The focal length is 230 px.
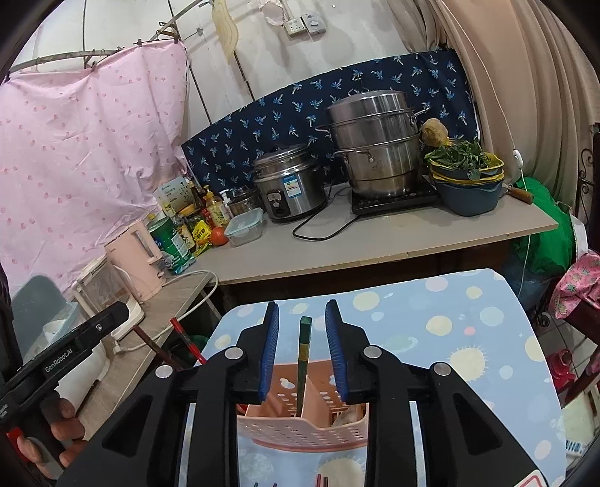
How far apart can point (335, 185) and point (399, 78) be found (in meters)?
0.607

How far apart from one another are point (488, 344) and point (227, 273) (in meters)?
0.688

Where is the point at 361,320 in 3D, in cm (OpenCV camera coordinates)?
(11.4, 13.1, 41.7)

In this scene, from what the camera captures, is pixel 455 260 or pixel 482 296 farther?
pixel 455 260

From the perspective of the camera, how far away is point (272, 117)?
0.916m

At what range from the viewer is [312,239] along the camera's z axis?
68.4 cm

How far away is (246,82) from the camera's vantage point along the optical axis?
928mm

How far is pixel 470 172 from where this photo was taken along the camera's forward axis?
41.9cm

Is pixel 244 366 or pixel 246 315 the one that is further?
pixel 246 315

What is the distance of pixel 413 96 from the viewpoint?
28.92 inches

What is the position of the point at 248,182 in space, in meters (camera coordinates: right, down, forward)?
(-0.280, -0.367, 1.167)

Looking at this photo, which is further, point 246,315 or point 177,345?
point 177,345

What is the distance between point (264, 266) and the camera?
656mm

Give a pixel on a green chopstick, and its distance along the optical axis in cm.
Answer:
(302, 360), 15.6 cm

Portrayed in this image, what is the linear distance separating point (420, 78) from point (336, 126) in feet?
1.713

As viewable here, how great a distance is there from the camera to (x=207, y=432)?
0.043 m

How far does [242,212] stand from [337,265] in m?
0.659

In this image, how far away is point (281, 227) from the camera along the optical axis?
34.27 inches
